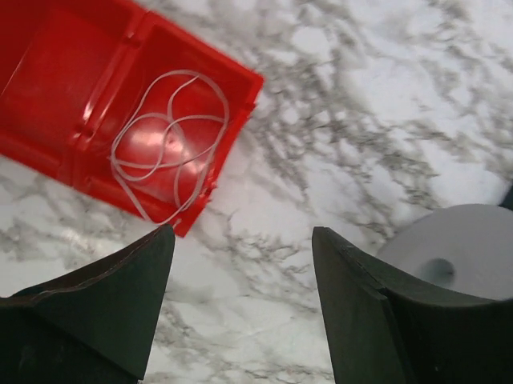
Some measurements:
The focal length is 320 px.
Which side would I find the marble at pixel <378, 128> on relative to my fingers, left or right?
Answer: Right
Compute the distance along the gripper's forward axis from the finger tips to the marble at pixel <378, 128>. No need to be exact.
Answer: 0.25 m
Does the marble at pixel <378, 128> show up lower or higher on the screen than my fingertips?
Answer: Higher
